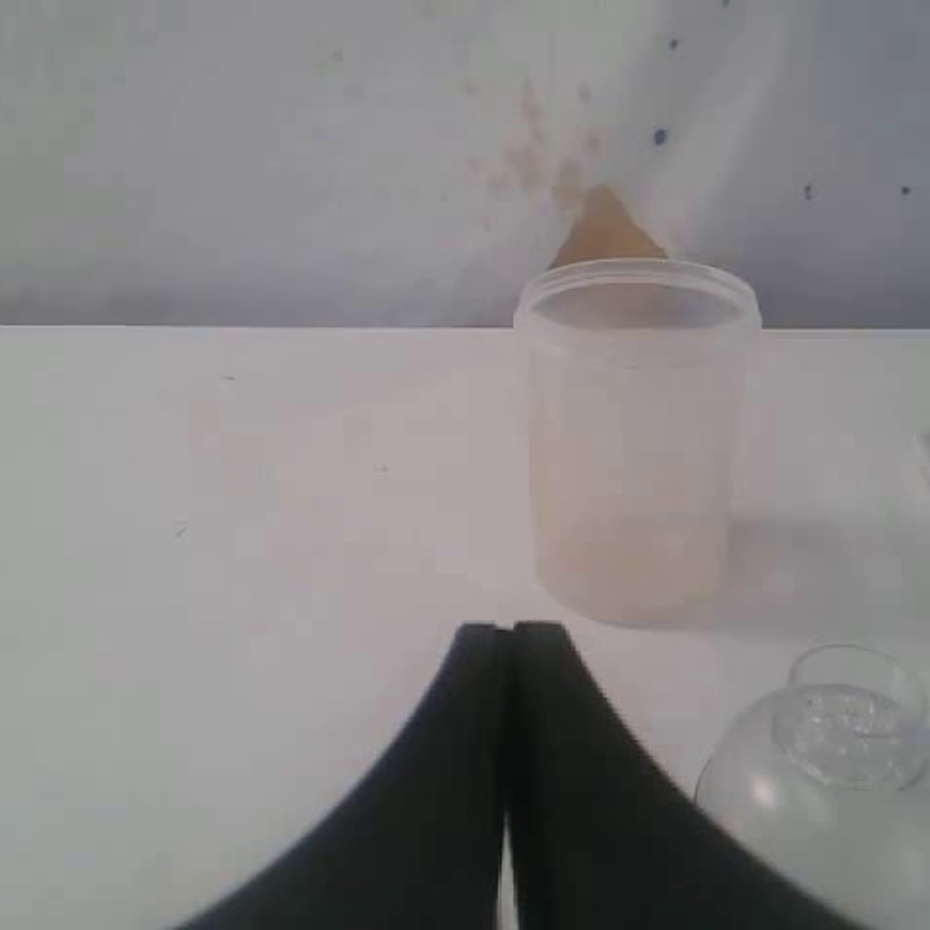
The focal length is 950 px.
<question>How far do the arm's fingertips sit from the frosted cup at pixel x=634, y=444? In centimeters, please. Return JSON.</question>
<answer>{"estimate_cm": 25.3}</answer>
